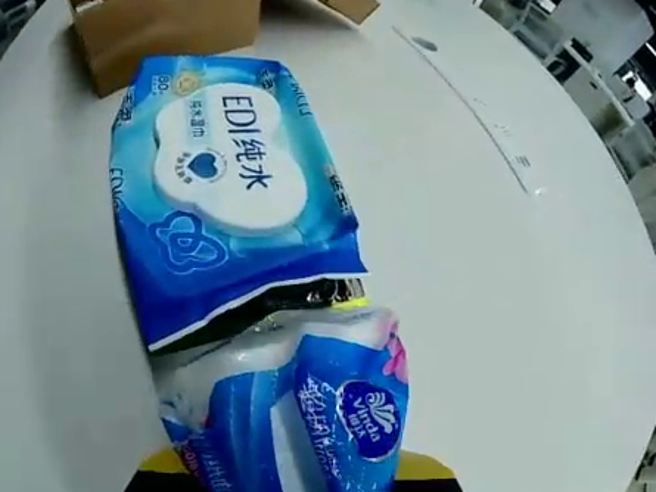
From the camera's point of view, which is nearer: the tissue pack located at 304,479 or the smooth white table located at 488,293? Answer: tissue pack
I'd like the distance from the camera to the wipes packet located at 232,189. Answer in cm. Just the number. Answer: 13.4
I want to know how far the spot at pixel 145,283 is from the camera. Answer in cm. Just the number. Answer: 10.4
